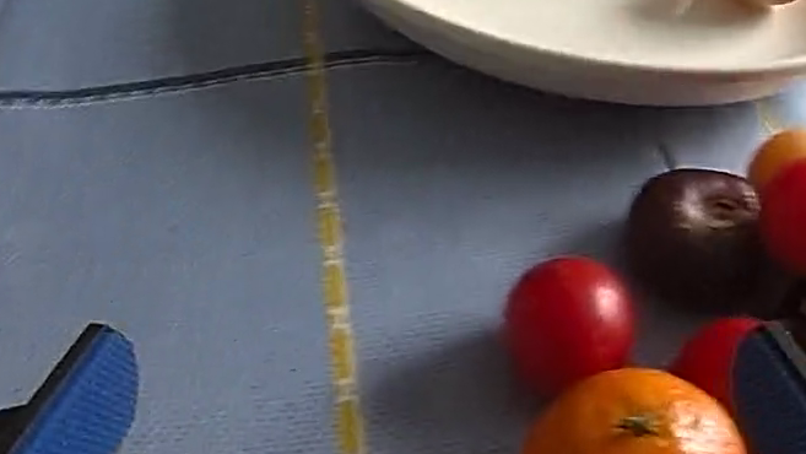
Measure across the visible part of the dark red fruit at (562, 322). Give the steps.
True size ≈ 3.0 cm
Edge pixels: (507, 346), (629, 294)
Apparent size = √((629 - 507)² + (346 - 294)²) = 133 px
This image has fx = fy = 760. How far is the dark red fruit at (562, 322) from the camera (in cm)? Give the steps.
Distance from the camera = focal length · true size / apparent size = 760 · 3.0 / 133 = 17.1 cm
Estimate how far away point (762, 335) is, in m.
0.102
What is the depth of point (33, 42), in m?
0.275
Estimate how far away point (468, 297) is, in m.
0.191
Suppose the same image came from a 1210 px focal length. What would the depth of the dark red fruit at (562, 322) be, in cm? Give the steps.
Distance from the camera = focal length · true size / apparent size = 1210 · 3.0 / 133 = 27.3 cm
